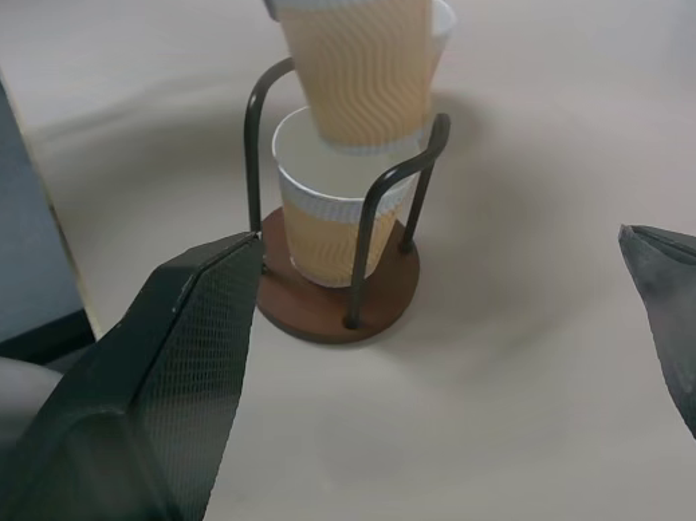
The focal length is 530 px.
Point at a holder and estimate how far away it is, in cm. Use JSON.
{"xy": [317, 314], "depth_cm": 29.1}
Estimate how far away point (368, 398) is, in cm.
27.2
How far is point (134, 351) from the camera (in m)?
0.06
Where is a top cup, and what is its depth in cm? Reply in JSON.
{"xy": [353, 2], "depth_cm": 18.8}
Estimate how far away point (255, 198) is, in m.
0.26
